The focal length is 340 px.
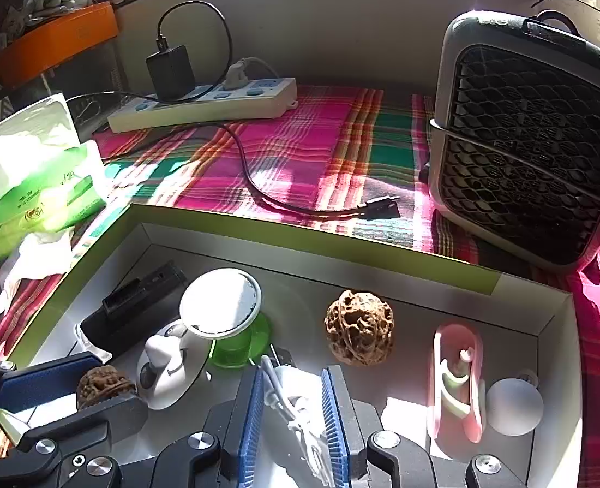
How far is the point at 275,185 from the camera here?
24.1 centimetres

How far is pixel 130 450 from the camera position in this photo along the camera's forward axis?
0.366ft

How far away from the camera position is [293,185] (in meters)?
0.240

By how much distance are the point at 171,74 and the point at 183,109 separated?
0.056m

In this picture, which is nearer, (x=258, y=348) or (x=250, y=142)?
(x=258, y=348)

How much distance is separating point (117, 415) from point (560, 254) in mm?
219

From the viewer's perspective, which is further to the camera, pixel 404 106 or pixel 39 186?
pixel 404 106

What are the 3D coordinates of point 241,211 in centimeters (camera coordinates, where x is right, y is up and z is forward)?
(-3.9, 2.2, 22.3)

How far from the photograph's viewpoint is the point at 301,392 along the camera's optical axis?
129 millimetres

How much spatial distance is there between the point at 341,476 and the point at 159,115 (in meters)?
0.416

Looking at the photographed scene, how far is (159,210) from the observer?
7.08 inches

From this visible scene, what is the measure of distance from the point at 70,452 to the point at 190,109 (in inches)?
14.34

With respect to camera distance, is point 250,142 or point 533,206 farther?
point 250,142

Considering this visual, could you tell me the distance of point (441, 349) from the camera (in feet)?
0.394

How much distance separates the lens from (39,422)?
0.117 meters

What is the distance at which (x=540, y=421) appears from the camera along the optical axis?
3.88 inches

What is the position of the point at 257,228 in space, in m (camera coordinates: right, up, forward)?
(-0.021, 0.008, 0.162)

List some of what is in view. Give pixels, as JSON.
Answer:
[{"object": "white cable", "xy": [303, 416]}]
